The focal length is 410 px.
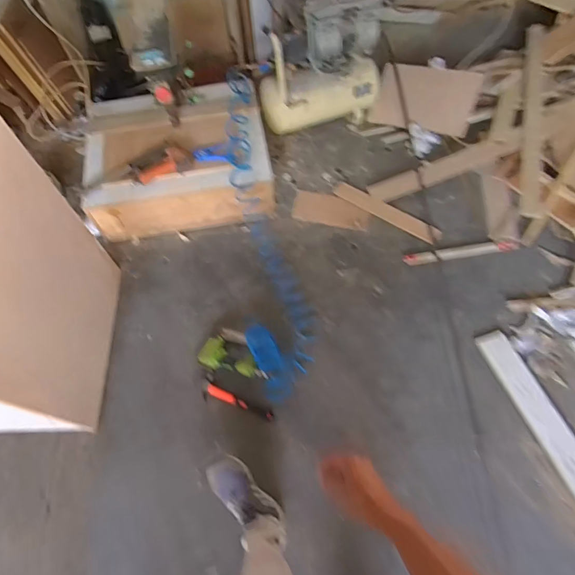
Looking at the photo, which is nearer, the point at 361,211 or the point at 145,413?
the point at 145,413

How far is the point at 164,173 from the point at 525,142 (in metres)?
1.41

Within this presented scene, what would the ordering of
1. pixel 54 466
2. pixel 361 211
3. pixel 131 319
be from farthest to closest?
pixel 361 211 > pixel 131 319 > pixel 54 466

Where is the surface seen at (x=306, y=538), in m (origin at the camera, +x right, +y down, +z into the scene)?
(0.045, 0.697, 1.182)

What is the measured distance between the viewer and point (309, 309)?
57.21 inches

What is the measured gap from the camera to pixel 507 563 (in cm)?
117.6

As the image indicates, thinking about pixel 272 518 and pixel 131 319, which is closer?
pixel 272 518

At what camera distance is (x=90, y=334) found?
130.5 centimetres

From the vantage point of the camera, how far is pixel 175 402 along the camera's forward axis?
1323mm

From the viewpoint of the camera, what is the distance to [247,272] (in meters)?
1.55

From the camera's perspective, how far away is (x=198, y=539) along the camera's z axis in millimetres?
1199

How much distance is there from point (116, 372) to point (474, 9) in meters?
2.09

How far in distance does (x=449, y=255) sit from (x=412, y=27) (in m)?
1.20

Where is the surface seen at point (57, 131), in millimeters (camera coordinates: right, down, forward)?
(-1064, -723, 1782)

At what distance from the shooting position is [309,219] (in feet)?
5.34

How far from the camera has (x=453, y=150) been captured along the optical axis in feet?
5.73

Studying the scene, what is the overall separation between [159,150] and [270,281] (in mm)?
628

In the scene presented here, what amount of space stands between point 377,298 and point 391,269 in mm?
135

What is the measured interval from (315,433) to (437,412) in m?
0.38

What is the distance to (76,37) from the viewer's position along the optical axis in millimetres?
1700

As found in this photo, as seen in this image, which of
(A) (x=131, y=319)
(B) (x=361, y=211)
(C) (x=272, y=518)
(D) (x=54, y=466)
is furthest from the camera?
(B) (x=361, y=211)

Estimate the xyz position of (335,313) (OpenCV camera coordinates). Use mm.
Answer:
(163, 89, 1494)

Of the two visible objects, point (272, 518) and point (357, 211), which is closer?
point (272, 518)
